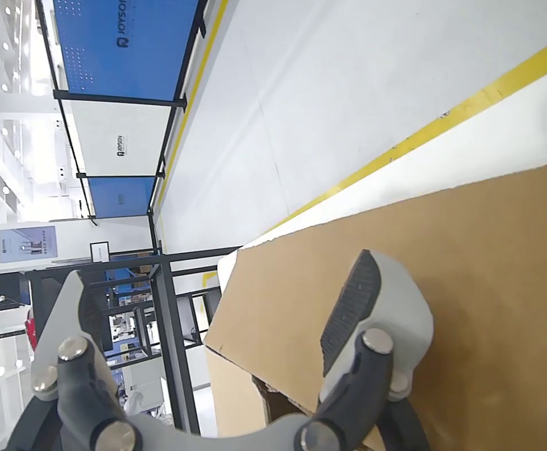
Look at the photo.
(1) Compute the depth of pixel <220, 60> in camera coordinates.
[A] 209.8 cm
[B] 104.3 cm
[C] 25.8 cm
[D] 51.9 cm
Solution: [A] 209.8 cm
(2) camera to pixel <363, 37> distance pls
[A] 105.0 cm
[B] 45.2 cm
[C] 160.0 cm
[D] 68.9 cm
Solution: [A] 105.0 cm
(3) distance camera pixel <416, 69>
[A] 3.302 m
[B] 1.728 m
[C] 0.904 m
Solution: [C] 0.904 m
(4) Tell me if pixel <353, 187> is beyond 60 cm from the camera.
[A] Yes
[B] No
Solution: [B] No
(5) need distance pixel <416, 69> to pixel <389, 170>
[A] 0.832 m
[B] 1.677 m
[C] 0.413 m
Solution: [A] 0.832 m
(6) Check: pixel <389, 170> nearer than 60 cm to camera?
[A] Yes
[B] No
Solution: [A] Yes
